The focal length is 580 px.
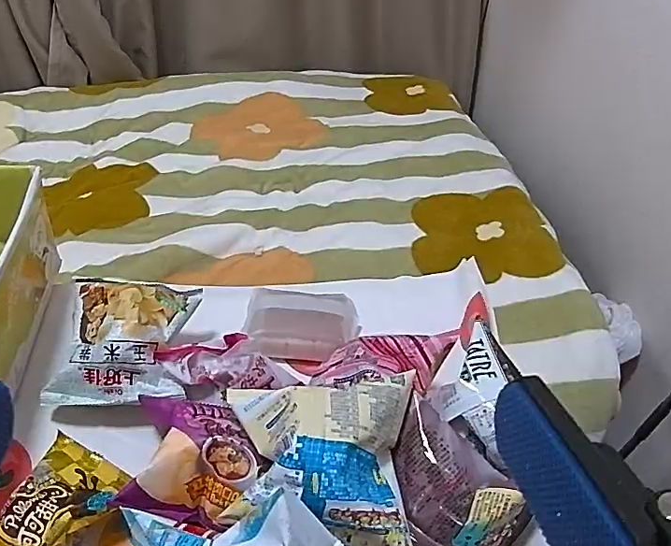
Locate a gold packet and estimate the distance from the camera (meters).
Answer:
(48, 522), 0.296 meters

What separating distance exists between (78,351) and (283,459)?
0.20 m

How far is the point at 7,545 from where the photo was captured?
289 mm

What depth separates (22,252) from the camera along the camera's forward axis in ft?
1.32

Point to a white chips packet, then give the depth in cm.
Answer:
(122, 338), 39.2 cm

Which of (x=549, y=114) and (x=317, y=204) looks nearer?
(x=317, y=204)

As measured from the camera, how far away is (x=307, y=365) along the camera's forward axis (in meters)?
0.47

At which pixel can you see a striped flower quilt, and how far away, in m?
(295, 161), 1.038 m

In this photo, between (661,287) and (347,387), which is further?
(661,287)

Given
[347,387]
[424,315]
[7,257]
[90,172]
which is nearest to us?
[347,387]

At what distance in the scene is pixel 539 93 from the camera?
117.1 centimetres

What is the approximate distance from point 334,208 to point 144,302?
537 mm

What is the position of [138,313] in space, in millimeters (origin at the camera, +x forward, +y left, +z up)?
(407, 145, -32)

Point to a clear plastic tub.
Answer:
(300, 315)

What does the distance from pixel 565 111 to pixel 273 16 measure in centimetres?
78.0

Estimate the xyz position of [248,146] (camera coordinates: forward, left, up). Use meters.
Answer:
(1.067, 0.165, 0.242)

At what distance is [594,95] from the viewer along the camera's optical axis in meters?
0.97

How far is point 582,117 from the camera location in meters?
1.02

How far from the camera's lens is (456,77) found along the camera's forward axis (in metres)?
1.50

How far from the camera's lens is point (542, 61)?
1.14 metres

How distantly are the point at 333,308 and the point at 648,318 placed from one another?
2.137ft
